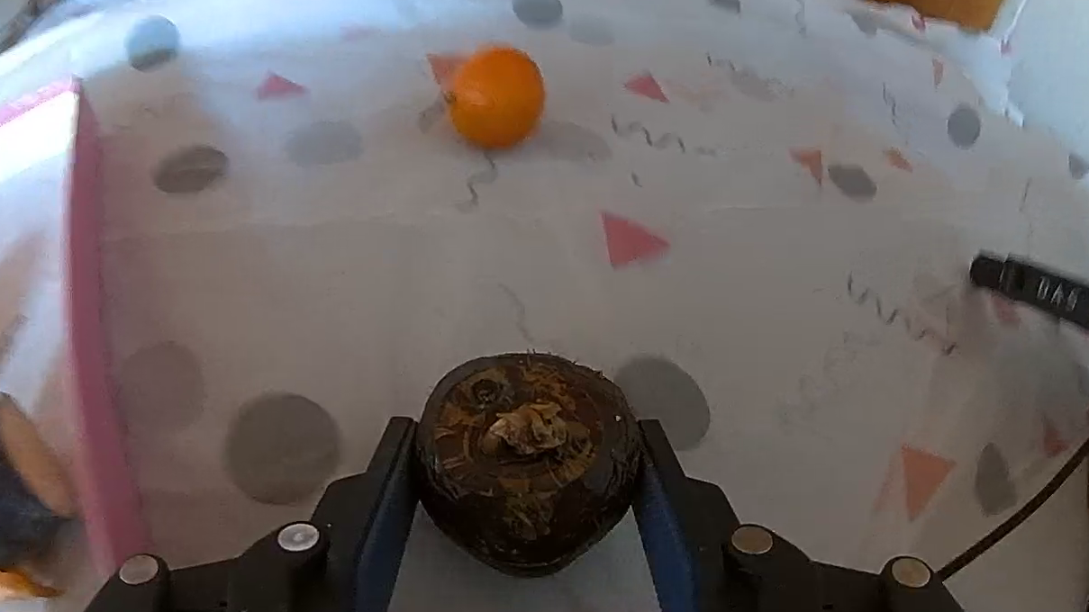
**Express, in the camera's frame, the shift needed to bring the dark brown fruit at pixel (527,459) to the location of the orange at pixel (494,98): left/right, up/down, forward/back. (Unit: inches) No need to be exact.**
0 inches left, then 4 inches up, then 4 inches forward

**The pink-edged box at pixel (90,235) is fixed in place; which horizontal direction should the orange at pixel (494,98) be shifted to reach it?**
Left

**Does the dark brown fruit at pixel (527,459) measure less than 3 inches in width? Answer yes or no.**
Yes

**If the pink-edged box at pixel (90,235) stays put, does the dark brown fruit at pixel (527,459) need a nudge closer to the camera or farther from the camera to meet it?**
Farther

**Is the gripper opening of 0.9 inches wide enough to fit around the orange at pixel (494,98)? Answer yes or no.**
No

